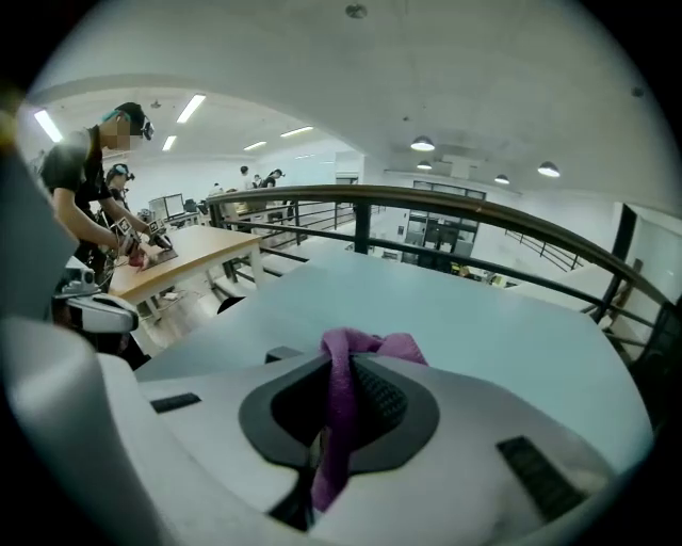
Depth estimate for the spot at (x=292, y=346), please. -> about 0.8 feet
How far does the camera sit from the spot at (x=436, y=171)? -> about 15.6 feet
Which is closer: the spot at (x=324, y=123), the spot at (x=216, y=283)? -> the spot at (x=216, y=283)
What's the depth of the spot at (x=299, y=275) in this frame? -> about 1.5 feet
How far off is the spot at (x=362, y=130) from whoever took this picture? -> about 9.6 feet
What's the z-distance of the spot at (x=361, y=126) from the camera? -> about 9.1 feet
